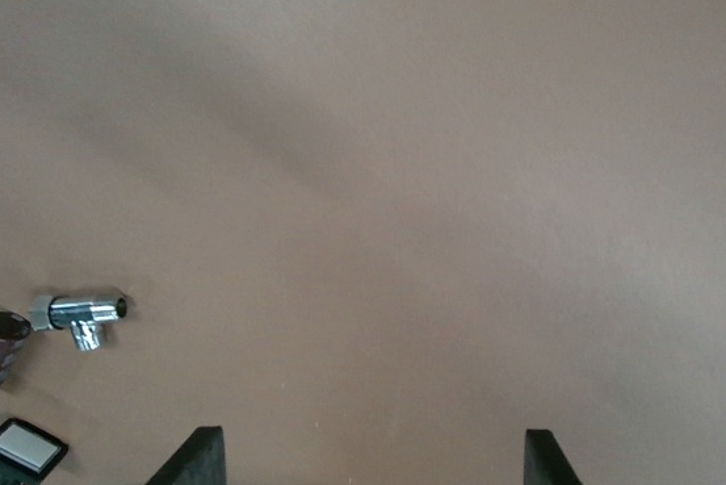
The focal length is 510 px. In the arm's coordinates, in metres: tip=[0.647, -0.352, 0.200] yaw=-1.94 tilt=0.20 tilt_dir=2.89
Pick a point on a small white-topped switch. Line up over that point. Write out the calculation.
Small white-topped switch: pixel (25, 450)
Going straight down, the gripper lands at: (383, 270)
Error right in the image ≈ -0.274 m
Error up in the image ≈ -0.132 m
Image right, in the arm's axes = (cos(yaw), sin(yaw)) = (cos(-1.94), sin(-1.94)) = (-0.361, -0.933)
Image up, in the arm's axes = (-sin(yaw), cos(yaw)) = (0.933, -0.361)
Move = error right × image right + error up × image up = -0.274 × (-0.361, -0.933) + (-0.132) × (0.933, -0.361) = (-0.024, 0.303) m
Goal = tip + move = (0.647, -0.352) + (-0.024, 0.303) = (0.623, -0.049) m
Length of the move = √((-0.024)² + 0.303²) = 0.304 m
Already lined up (within 0.02 m)? 0.304 ≥ 0.02, so no
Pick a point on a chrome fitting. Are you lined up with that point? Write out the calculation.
Chrome fitting: pixel (80, 314)
Going straight down, the gripper lands at: (383, 270)
Error right in the image ≈ -0.210 m
Error up in the image ≈ -0.022 m
Image right, in the arm's axes = (cos(yaw), sin(yaw)) = (cos(-1.94), sin(-1.94)) = (-0.361, -0.933)
Image up, in the arm's axes = (-sin(yaw), cos(yaw)) = (0.933, -0.361)
Move = error right × image right + error up × image up = -0.210 × (-0.361, -0.933) + (-0.022) × (0.933, -0.361) = (0.055, 0.204) m
Goal = tip + move = (0.647, -0.352) + (0.055, 0.204) = (0.702, -0.148) m
Length of the move = √(0.055² + 0.204²) = 0.211 m
Lined up (within 0.02 m)? 0.211 ≥ 0.02, so no
